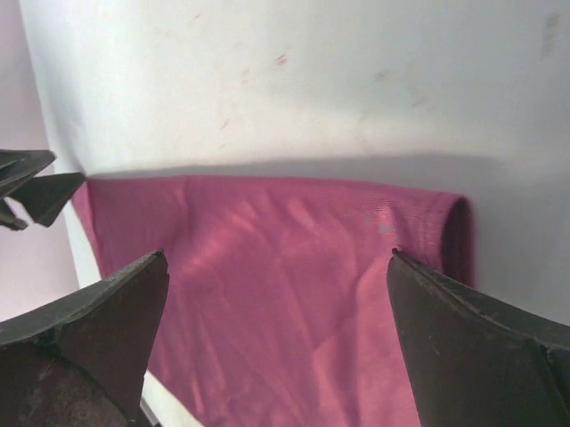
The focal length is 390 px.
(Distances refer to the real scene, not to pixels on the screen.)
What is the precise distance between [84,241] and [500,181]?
58.7 centimetres

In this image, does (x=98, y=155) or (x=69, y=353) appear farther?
(x=98, y=155)

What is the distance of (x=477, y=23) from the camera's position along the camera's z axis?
0.360 feet

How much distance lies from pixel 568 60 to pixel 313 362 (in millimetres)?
176

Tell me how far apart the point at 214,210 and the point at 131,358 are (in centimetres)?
14.3

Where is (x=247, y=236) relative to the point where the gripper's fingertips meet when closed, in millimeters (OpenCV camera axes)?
(-19, -4, 77)

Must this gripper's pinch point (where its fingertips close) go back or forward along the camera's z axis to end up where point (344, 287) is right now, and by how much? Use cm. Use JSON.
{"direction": "forward", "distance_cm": 2.8}

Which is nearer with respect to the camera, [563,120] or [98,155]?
[563,120]

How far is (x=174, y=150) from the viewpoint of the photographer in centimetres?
27.4

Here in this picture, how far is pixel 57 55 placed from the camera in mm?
433

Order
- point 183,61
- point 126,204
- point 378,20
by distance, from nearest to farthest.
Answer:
point 378,20 < point 183,61 < point 126,204

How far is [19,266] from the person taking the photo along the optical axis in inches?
26.97

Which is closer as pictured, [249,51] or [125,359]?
[125,359]

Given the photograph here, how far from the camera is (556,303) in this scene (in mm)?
113

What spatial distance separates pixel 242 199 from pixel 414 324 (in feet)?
0.415

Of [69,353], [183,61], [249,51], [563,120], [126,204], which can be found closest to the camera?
[69,353]

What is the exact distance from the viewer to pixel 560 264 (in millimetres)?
110

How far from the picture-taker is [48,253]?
2.340 feet

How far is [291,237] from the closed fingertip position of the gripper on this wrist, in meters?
0.048

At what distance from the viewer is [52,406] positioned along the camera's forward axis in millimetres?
73

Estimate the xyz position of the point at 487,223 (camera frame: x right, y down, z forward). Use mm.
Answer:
(64, 3, 122)

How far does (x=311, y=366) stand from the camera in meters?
0.214

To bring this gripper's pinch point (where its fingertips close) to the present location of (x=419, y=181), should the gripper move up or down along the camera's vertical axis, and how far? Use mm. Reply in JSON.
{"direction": "up", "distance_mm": 28}

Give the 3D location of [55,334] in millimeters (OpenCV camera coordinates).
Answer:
(-45, 24, 74)

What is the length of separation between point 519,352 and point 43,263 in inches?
32.15

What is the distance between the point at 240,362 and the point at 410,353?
0.603 ft

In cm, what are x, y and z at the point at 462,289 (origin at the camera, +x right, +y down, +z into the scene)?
(4.8, 2.1, 10.4)
